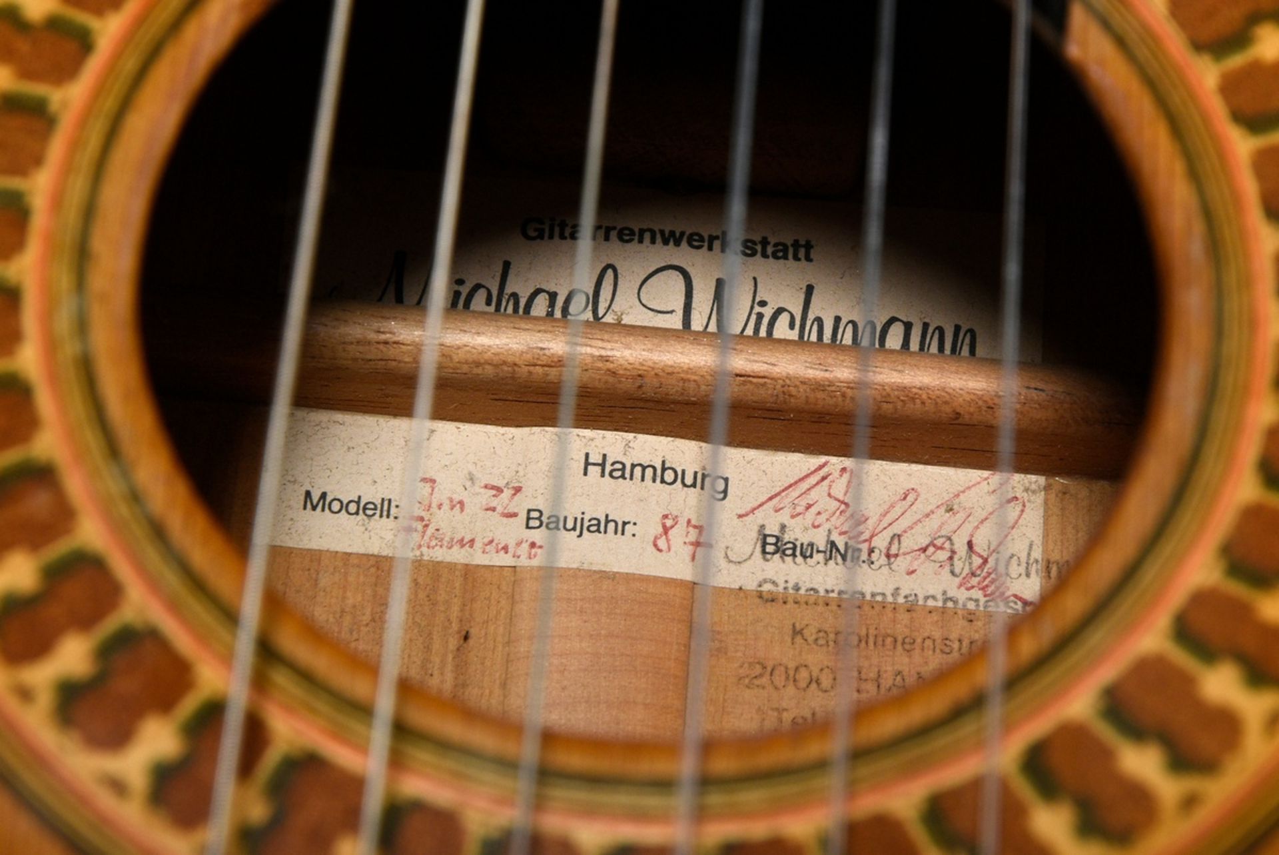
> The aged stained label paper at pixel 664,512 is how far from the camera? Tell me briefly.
I'd say 21.6cm.
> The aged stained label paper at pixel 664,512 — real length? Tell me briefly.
Roughly 8.0cm at its longest.
